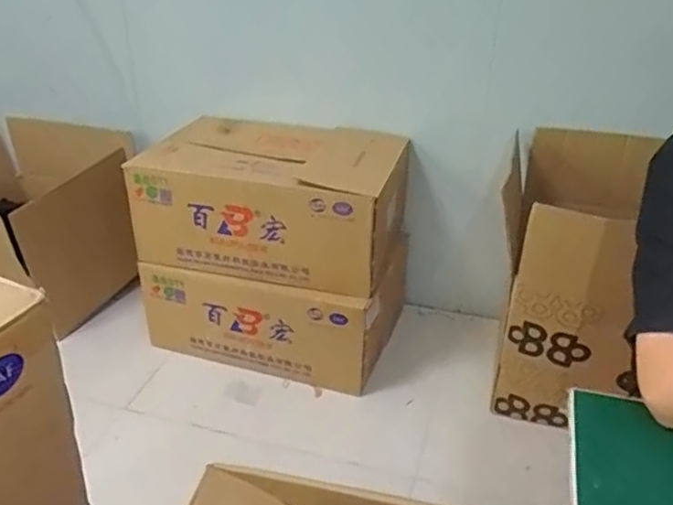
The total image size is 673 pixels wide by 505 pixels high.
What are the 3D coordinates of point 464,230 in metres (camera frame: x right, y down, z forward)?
(0.399, -0.070, 1.916)

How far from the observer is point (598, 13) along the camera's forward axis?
1.64 meters

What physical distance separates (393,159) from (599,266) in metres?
0.58

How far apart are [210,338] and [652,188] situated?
1.30m

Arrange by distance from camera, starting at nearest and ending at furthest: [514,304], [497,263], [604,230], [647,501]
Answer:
1. [647,501]
2. [604,230]
3. [514,304]
4. [497,263]

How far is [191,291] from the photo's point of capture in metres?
1.71

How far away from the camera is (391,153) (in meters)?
1.61

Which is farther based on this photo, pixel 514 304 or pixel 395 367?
pixel 395 367

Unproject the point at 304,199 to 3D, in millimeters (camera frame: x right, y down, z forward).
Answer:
(-78, -127, 1493)

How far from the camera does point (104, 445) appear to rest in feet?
5.01

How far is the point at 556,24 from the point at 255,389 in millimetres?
1259

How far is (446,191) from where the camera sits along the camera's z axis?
191.3cm

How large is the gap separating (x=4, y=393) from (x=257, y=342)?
45.17 inches

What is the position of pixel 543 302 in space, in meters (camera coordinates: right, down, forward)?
(0.459, 0.110, 1.365)

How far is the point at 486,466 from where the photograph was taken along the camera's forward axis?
1476mm

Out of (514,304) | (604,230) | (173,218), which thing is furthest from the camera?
(173,218)

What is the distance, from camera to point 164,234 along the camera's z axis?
5.463 ft

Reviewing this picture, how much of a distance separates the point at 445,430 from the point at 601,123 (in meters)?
0.99

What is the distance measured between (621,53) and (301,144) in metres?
0.93

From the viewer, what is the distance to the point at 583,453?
0.60 metres

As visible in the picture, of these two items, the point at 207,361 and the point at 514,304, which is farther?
the point at 207,361

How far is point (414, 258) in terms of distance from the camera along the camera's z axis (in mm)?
1975

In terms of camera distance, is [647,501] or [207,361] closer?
[647,501]
